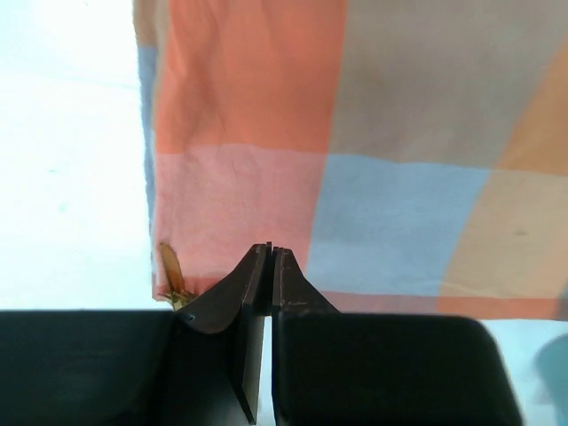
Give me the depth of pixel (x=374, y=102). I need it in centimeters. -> 18.5 centimeters.
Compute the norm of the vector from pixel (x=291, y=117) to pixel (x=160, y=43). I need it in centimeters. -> 7.4 centimeters.
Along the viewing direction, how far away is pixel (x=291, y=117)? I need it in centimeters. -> 18.8 centimeters.
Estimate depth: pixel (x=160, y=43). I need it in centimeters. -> 16.9 centimeters.
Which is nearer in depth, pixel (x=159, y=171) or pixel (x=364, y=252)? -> Pixel (x=159, y=171).
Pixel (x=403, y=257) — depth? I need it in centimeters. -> 24.4 centimeters.
